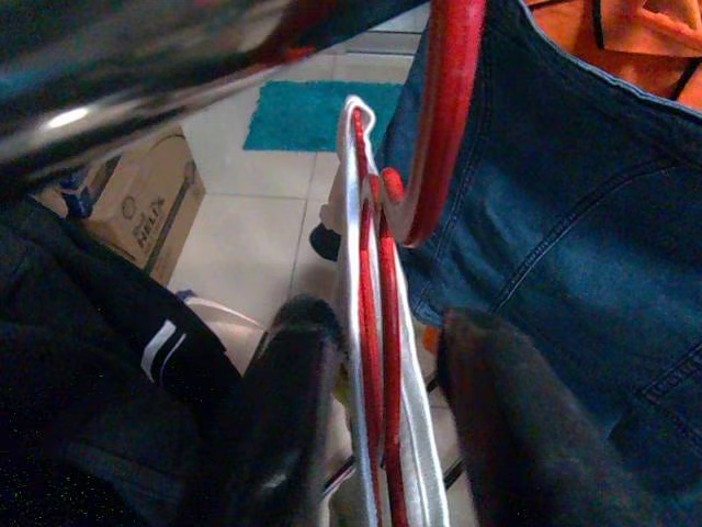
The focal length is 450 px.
real distance point (x=500, y=170) to point (x=664, y=373)	175 millimetres
dist point (x=513, y=435) to point (x=676, y=199)	229 millimetres
nearer of point (x=500, y=170) and point (x=676, y=199)	point (x=676, y=199)
more distant of point (x=291, y=253) / point (x=532, y=97)	point (x=291, y=253)
point (x=513, y=435) camera distance	61 millimetres
depth margin point (x=664, y=373) over point (x=366, y=413)	187 millimetres
distance between point (x=291, y=253) and point (x=366, y=413)	1024 millimetres
